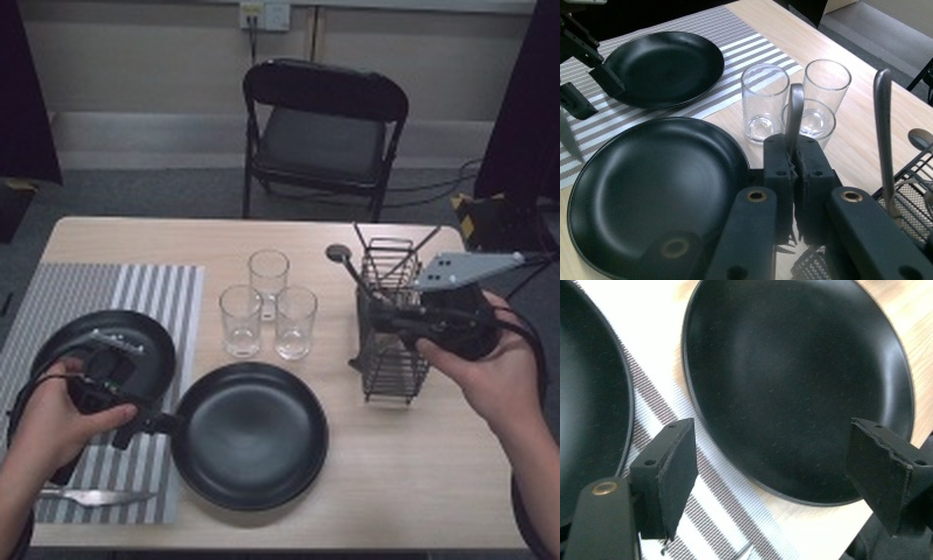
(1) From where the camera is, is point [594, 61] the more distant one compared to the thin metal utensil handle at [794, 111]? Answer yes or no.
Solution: Yes.
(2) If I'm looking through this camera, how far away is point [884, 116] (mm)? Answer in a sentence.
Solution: Relative to the camera, point [884, 116] sits at a depth of 173mm.
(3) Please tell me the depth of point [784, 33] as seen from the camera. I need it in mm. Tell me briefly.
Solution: Point [784, 33] lies at roughly 577mm from the camera.
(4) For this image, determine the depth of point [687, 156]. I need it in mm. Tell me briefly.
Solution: The depth at point [687, 156] is 365mm.
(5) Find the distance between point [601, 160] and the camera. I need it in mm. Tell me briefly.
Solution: Along the camera's viewing axis, point [601, 160] is 343mm out.
